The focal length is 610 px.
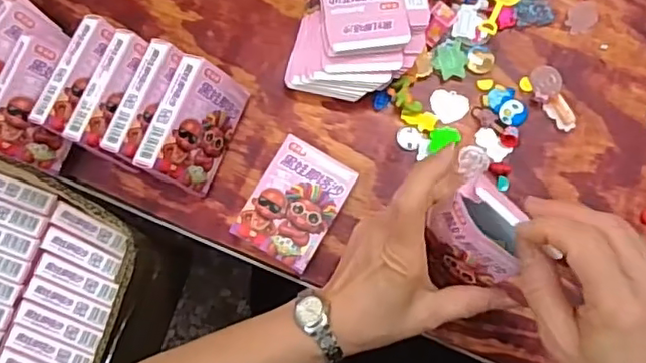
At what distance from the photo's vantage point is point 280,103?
51.7 centimetres

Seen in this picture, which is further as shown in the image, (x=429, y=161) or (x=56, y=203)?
(x=56, y=203)

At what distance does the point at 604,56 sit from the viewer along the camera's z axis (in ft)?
1.745

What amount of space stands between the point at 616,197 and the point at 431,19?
8.36 inches

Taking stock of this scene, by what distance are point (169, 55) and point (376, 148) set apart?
7.17 inches

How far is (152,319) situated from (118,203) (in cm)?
12.7

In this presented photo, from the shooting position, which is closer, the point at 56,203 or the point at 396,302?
the point at 396,302

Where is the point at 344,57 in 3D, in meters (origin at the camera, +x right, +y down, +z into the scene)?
(0.017, -0.099, 0.489)

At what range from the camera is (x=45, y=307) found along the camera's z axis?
53.6cm

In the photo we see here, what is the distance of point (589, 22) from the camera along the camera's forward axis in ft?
1.752

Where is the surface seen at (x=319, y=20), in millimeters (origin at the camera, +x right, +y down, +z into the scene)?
(-3, -132, 501)

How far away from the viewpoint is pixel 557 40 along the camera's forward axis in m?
0.534

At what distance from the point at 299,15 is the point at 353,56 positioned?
7.8 centimetres

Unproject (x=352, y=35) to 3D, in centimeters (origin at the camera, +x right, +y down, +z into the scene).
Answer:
(2.3, -11.5, 48.1)

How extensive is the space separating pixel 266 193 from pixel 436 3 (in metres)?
0.219

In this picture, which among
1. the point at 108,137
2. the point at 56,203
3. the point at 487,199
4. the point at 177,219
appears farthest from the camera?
the point at 56,203

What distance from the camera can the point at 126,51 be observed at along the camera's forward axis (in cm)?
45.9

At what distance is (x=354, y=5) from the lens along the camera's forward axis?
492mm

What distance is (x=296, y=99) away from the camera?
1.703 feet

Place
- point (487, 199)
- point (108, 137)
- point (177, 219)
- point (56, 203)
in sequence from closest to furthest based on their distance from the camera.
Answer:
point (487, 199) → point (108, 137) → point (177, 219) → point (56, 203)

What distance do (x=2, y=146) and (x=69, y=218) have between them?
109 mm

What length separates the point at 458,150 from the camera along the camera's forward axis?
1.663 feet

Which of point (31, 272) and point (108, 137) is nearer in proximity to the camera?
point (108, 137)
